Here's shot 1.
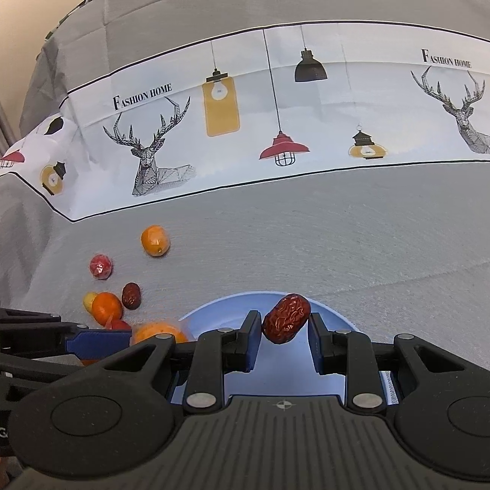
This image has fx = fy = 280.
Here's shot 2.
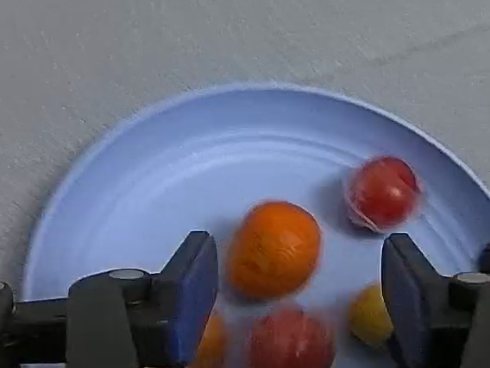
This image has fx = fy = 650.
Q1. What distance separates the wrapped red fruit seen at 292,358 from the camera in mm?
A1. 202 mm

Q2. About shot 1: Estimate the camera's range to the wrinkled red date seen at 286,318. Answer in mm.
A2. 145 mm

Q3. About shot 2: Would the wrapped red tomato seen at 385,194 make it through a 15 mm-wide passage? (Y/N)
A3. N

